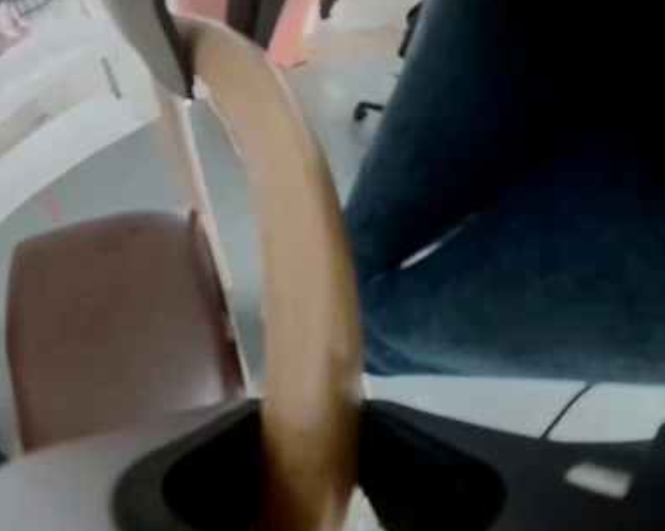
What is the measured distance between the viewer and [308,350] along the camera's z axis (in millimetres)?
73

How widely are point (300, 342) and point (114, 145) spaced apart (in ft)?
3.840

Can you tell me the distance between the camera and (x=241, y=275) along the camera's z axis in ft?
2.414

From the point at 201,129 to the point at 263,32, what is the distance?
951mm

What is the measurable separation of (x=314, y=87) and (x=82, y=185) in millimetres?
1083

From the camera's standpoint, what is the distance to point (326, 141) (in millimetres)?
1011

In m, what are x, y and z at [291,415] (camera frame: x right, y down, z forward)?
(-0.011, 0.044, 0.070)

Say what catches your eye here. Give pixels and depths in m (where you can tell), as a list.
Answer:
- seat (112, 319)
- rail (305, 345): 0.073 m

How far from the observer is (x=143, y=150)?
2.546 ft

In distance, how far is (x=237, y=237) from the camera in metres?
0.770

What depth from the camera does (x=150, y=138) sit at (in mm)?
799

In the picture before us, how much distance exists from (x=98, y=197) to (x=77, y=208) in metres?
0.086

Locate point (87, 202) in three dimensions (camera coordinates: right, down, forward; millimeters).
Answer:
(-827, -222, 661)

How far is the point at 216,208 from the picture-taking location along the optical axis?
30.97 inches

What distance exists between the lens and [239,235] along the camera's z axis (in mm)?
774
